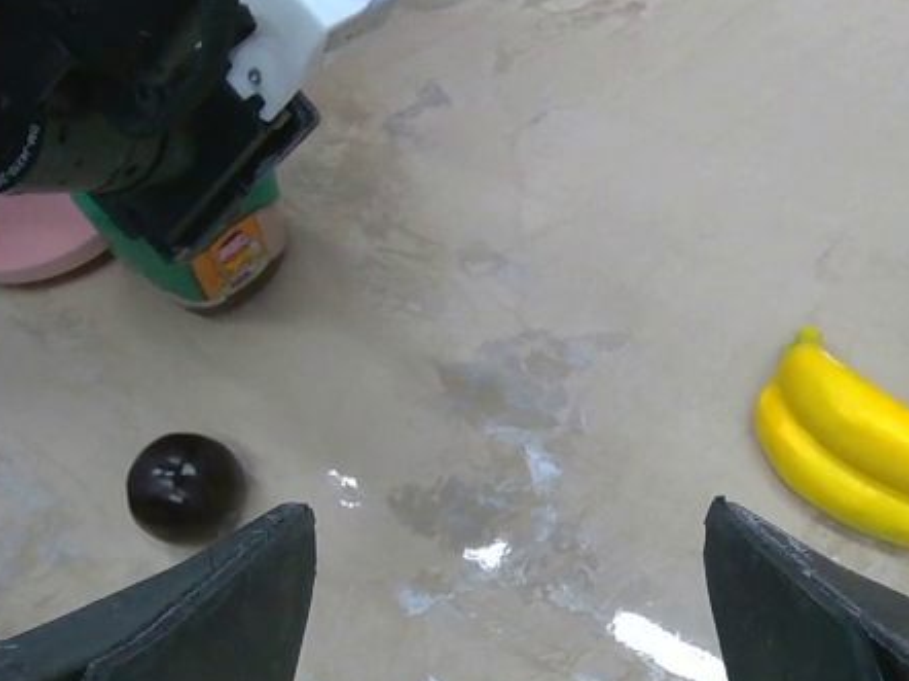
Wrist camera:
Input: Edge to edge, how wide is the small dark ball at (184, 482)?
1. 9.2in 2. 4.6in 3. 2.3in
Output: 3. 2.3in
